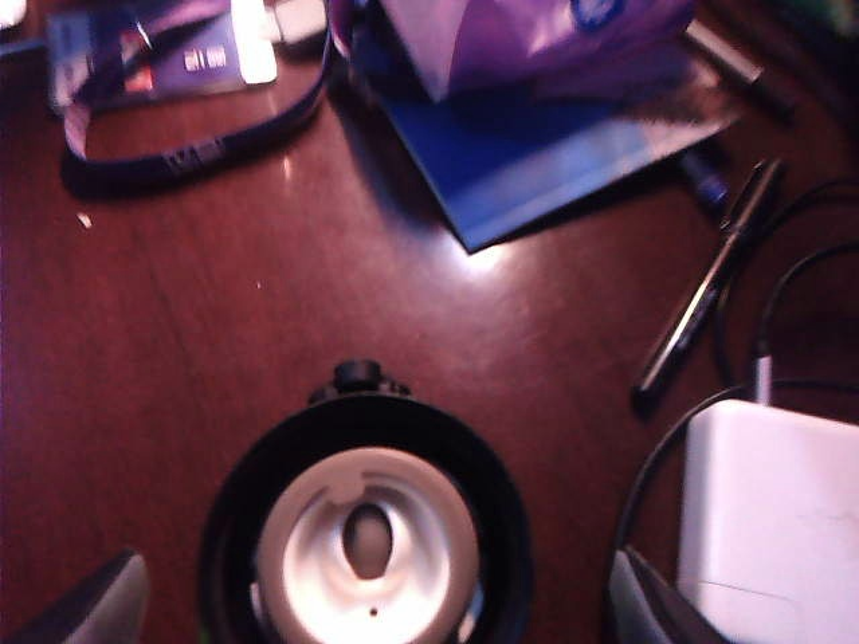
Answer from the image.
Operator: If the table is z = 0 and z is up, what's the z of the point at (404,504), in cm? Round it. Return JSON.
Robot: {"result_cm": 11}
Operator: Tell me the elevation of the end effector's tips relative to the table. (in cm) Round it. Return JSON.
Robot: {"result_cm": 13}
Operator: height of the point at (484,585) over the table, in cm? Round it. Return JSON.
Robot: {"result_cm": 11}
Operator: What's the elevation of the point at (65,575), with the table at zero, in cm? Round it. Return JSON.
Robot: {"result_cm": 0}
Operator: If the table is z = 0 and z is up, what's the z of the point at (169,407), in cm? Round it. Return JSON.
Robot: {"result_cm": 0}
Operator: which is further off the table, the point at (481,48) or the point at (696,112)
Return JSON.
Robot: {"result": "point at (481,48)"}
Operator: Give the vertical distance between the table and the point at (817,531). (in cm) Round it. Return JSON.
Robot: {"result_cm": 3}
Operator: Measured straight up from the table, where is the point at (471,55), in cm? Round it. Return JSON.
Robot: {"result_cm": 5}
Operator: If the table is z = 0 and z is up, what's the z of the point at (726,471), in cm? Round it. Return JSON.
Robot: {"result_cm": 3}
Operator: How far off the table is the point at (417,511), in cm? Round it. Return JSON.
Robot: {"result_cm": 11}
